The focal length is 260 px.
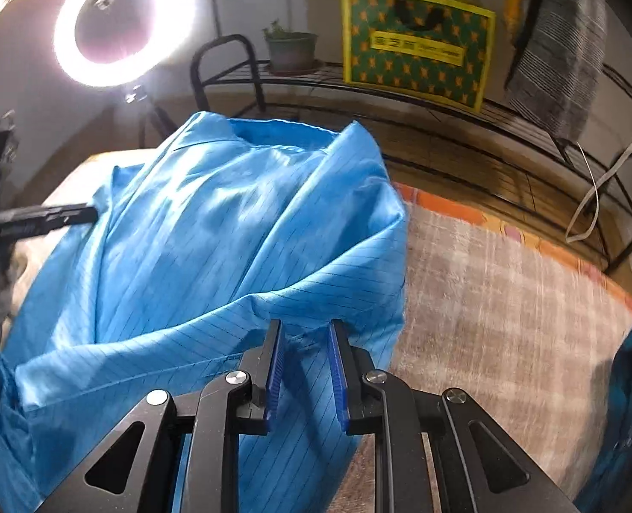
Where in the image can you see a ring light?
[123, 31]

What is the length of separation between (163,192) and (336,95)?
96.9cm

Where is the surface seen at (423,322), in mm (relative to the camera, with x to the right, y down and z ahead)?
(56, 34, 126)

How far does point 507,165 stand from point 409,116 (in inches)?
16.38

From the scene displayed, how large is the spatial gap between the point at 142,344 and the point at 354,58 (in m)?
0.657

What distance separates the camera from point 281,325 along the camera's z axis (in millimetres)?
112

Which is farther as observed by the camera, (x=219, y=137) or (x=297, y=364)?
(x=219, y=137)

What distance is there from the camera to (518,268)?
0.138 m

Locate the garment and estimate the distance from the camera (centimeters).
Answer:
(209, 241), 14.9 centimeters

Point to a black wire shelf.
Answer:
(504, 117)

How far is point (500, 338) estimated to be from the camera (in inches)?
4.49

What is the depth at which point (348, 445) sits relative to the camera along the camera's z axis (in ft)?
0.311

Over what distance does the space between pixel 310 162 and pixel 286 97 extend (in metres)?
1.023

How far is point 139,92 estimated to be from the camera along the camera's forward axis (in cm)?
31.7

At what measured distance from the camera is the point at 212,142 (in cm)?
21.5

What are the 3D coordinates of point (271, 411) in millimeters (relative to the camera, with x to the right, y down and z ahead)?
(-13, 48, 70)

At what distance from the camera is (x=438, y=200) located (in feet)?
0.600

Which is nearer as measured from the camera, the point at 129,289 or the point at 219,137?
the point at 129,289

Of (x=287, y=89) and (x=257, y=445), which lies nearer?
(x=257, y=445)

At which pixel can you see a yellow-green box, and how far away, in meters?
(414, 48), 0.403 meters

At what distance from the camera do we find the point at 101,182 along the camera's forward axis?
0.203 m
